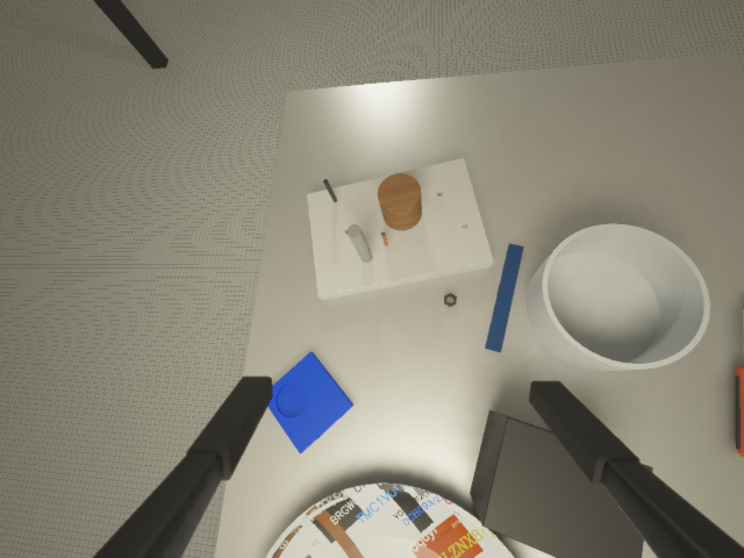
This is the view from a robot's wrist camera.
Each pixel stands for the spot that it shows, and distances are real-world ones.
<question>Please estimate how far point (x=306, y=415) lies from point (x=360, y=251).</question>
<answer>Approx. 7.1 inches</answer>
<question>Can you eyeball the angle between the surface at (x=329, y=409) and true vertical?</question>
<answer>Approx. 90°</answer>
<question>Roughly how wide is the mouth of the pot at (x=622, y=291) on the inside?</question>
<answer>Approx. 4.7 inches</answer>
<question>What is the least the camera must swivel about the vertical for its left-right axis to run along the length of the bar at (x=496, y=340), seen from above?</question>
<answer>Approx. 72°</answer>
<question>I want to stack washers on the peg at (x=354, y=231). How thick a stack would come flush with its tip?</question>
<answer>Approx. 2.8 inches</answer>
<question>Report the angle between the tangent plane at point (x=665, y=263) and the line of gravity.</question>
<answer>Approx. 1°</answer>
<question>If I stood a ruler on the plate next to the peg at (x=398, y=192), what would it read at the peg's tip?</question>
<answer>Approx. 1.8 inches</answer>
